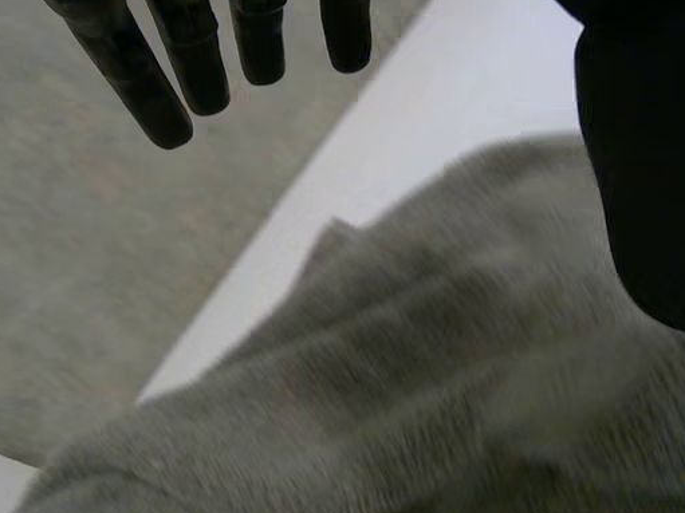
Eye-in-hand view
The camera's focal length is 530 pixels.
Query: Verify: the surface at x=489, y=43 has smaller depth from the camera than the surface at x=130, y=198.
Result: Yes
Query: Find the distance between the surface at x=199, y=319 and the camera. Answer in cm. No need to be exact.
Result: 54
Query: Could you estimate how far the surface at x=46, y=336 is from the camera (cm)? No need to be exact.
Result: 50
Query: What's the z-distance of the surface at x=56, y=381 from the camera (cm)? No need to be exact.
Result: 51
